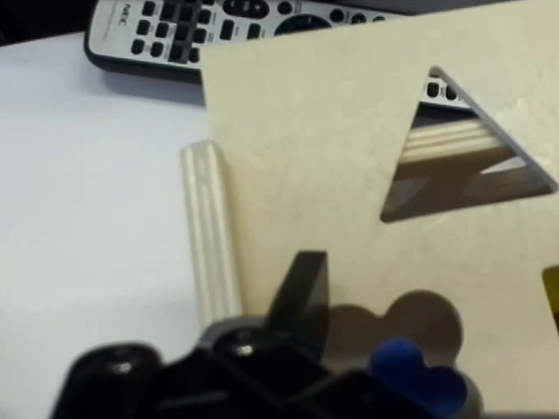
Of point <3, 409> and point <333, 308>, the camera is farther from point <3, 409>.
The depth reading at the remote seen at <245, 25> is 32cm.
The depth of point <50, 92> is 33cm.
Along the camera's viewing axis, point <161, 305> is 29cm out.
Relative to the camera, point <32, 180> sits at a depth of 31cm.
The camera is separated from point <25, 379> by 29cm.
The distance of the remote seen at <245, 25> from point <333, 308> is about 19cm.
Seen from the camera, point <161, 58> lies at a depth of 31cm.
